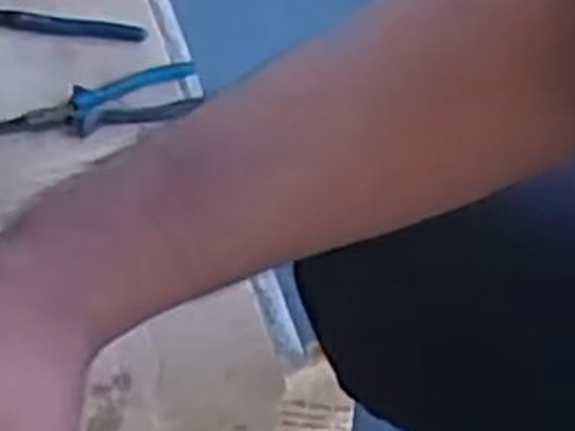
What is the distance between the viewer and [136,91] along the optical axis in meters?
0.91

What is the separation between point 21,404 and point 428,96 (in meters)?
0.18

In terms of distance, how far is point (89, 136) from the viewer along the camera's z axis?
0.90m

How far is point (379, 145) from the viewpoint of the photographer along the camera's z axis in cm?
40.0

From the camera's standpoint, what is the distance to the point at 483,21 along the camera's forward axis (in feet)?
1.27

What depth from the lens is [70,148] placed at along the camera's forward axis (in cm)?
89.1

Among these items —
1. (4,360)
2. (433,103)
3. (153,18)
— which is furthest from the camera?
(153,18)

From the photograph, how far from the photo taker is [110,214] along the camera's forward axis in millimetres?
384

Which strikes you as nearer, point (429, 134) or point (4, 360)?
point (4, 360)

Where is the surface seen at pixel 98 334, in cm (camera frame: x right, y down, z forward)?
(-6.4, 4.0, 37.5)

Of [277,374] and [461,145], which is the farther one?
[277,374]

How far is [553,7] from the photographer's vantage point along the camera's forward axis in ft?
1.25

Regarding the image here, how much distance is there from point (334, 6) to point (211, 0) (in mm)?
112

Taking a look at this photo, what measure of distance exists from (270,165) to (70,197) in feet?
0.23

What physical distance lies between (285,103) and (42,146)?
535 mm

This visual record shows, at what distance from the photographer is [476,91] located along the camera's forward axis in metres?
0.40

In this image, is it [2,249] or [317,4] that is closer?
[2,249]

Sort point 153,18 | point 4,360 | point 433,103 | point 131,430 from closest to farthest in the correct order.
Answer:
point 4,360
point 433,103
point 131,430
point 153,18

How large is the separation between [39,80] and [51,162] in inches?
3.05

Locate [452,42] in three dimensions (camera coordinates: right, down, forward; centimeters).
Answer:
(6.0, -6.3, 39.0)

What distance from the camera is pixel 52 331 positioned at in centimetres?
36.8

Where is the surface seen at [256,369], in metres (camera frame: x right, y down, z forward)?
(-0.023, 0.113, 0.804)

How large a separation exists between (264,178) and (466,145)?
77 millimetres
